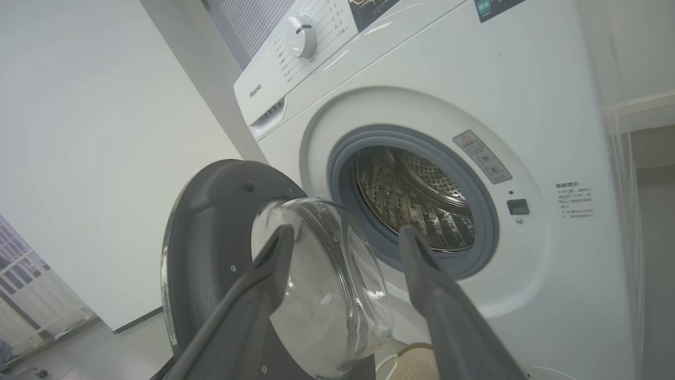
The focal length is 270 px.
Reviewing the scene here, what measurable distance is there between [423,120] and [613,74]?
0.19 m

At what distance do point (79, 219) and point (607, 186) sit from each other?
7.731ft

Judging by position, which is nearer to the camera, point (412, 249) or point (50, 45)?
point (412, 249)

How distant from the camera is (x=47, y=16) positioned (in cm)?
127.9

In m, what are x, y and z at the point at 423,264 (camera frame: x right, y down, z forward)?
(0.027, 0.024, 0.084)

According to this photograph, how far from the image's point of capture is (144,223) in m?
1.68

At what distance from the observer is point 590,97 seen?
23.0 centimetres

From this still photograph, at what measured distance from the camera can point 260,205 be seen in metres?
0.39

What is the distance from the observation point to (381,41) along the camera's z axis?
13.00 inches

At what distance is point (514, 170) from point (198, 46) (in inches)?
73.86

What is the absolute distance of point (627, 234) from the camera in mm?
275

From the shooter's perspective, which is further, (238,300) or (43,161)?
(43,161)

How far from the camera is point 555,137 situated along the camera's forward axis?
0.26 m

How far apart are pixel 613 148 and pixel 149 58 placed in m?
1.81

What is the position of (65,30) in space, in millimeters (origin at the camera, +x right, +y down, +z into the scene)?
(-1352, -793, 1313)

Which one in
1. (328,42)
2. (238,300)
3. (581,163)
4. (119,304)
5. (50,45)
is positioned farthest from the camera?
(119,304)

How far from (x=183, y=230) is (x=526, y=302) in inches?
18.94

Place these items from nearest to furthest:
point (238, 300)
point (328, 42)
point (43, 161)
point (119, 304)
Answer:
point (238, 300) → point (328, 42) → point (43, 161) → point (119, 304)

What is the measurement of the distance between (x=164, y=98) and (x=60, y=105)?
1.818 feet

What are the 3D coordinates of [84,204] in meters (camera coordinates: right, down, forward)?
(-1.559, 0.086, 1.604)

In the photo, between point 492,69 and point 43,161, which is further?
point 43,161

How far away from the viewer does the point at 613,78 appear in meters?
0.24

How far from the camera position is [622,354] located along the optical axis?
32.5cm
